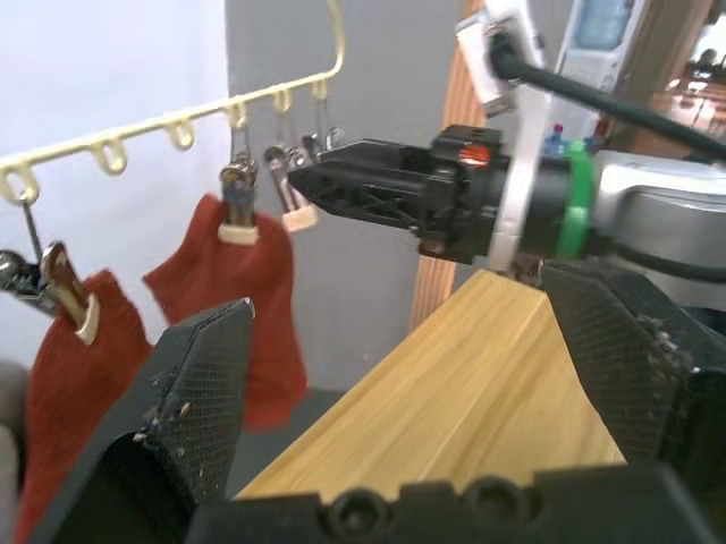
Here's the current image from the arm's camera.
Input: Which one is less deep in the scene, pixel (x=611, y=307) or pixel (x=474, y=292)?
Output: pixel (x=611, y=307)
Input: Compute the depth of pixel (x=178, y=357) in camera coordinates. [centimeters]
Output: 7.4
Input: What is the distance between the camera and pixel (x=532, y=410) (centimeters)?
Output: 39.3
